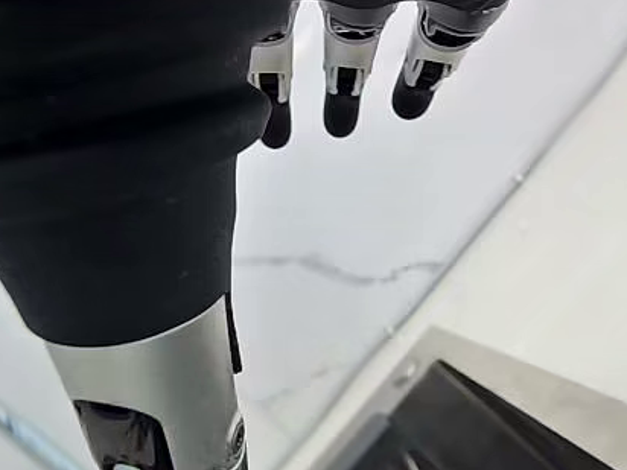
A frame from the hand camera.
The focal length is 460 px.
Please report the distance between the lens and the spot at pixel x=350, y=256. Round it. 19 in
How far is the spot at pixel x=340, y=242 beyond the spot at pixel x=210, y=315 as seen from the camera? Round it. 17 in
Which is closer to the camera if you compare the spot at pixel x=410, y=183 and the spot at pixel x=197, y=289? the spot at pixel x=197, y=289
The spot at pixel x=215, y=101 and the spot at pixel x=402, y=250: which is further from the camera? the spot at pixel x=402, y=250
